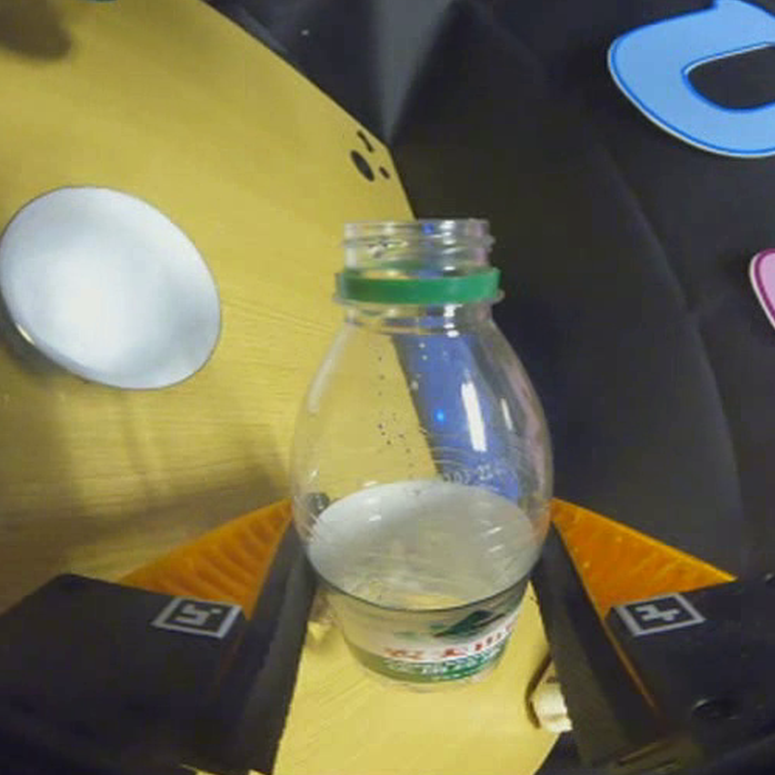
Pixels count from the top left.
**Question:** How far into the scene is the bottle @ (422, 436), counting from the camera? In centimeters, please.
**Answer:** 9.9

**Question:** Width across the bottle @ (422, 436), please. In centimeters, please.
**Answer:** 5.7

